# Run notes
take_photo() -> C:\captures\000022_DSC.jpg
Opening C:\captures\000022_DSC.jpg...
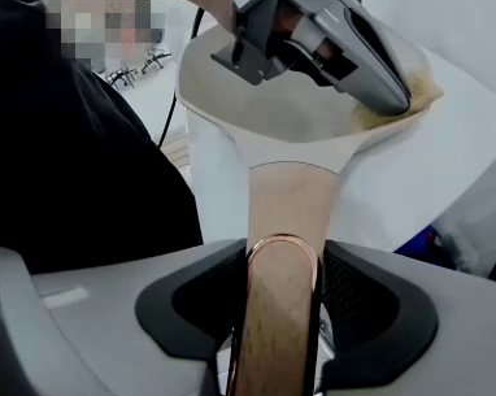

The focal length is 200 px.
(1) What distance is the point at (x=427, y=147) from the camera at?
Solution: 13.8 centimeters
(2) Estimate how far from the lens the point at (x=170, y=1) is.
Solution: 40.7 centimeters
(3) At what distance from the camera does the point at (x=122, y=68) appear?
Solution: 285.3 centimeters
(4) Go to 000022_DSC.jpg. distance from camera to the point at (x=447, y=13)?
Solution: 11.6 centimeters
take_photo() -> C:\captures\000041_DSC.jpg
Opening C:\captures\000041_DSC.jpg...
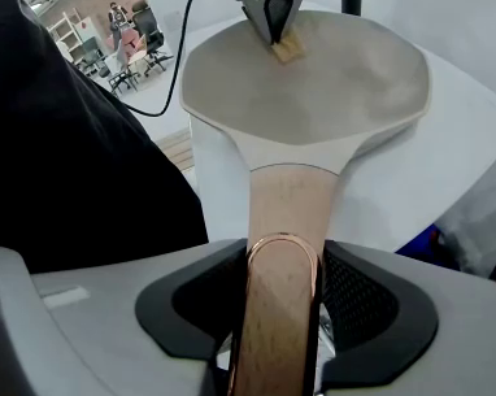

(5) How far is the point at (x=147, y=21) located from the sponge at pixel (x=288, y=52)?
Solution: 400.7 centimeters
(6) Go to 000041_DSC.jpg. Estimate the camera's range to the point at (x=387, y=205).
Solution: 13.9 centimeters
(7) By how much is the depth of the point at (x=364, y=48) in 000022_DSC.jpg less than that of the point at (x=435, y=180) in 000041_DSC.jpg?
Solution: 4.0 centimeters
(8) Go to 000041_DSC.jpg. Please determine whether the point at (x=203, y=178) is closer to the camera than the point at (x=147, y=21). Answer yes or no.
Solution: Yes
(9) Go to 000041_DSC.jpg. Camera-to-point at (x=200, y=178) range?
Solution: 21.5 centimeters
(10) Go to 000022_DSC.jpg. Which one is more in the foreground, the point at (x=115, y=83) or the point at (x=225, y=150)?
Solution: The point at (x=225, y=150)
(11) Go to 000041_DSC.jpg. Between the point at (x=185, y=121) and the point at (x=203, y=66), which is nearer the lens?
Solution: The point at (x=203, y=66)
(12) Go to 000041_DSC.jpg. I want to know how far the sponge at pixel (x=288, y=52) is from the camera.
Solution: 24.0 centimeters
